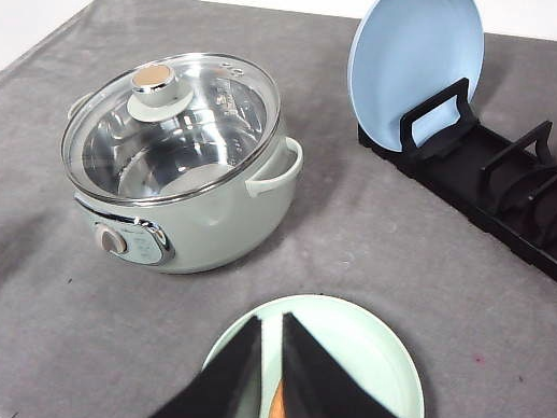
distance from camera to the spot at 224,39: 88.1 cm
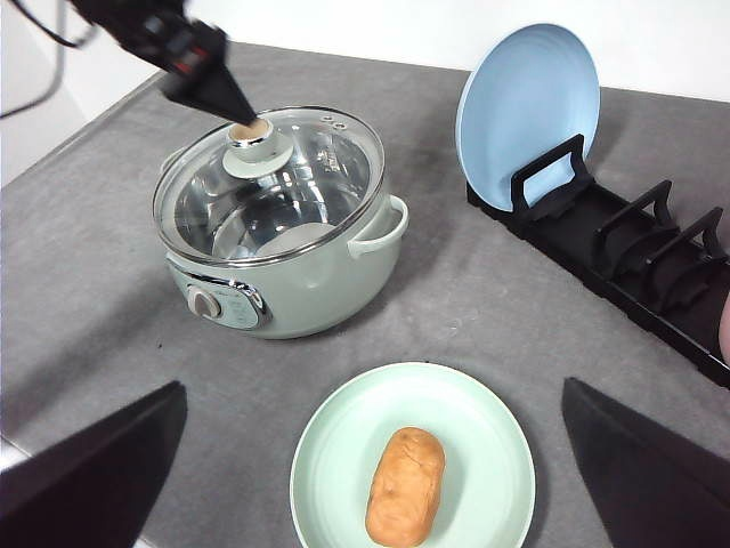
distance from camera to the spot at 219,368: 55.0 cm
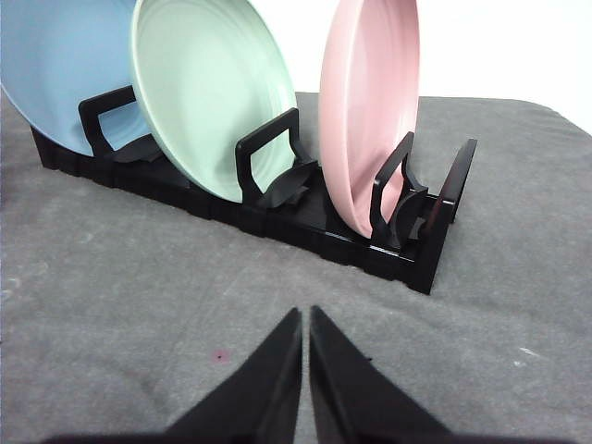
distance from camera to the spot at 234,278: 30.9 cm
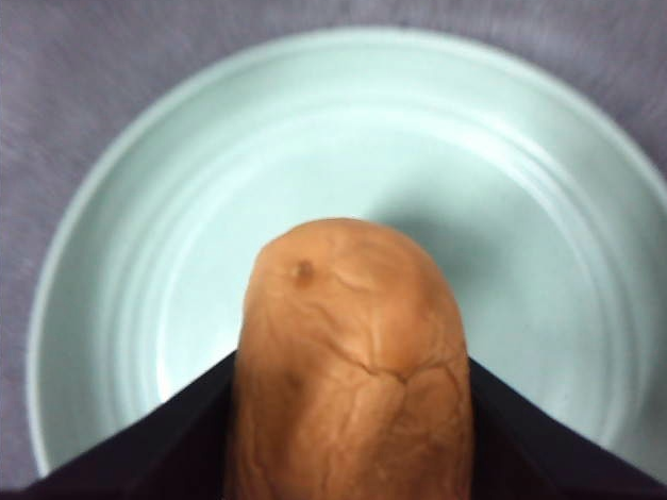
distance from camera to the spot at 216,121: 16.5 cm
